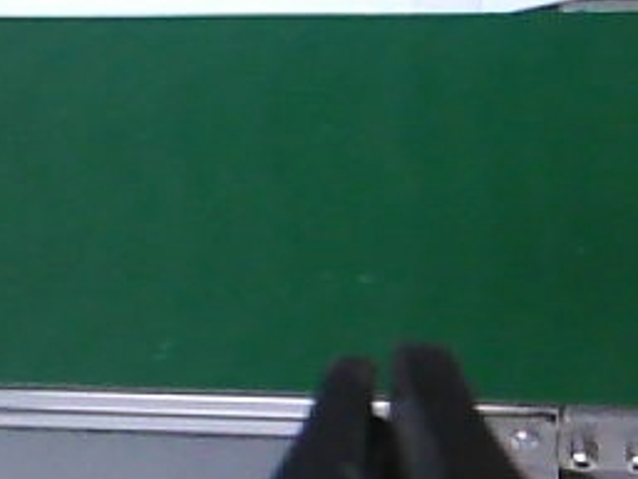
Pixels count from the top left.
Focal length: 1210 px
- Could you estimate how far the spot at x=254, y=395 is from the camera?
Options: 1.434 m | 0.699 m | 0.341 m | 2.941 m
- 0.341 m
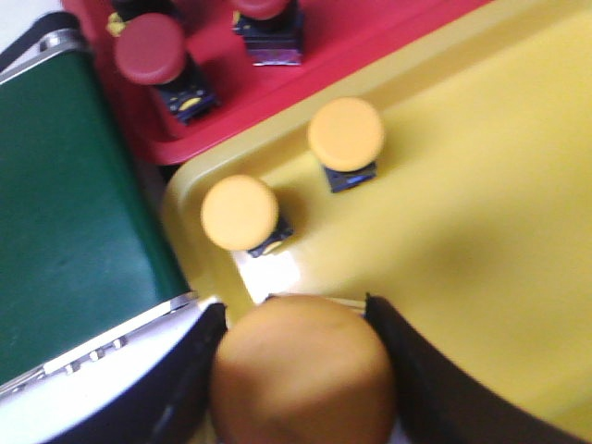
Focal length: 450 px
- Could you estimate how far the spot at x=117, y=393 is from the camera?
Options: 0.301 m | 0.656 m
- 0.301 m
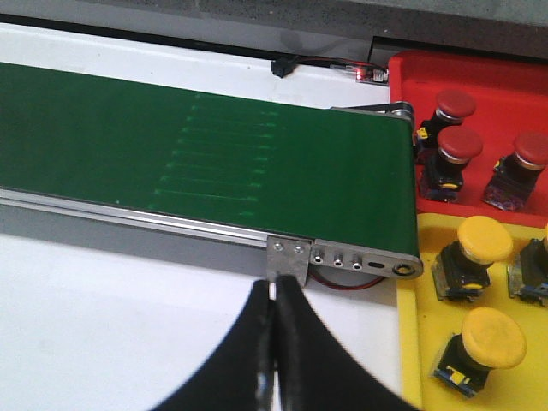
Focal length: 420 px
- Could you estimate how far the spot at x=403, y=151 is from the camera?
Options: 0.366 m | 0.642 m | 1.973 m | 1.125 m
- 0.366 m
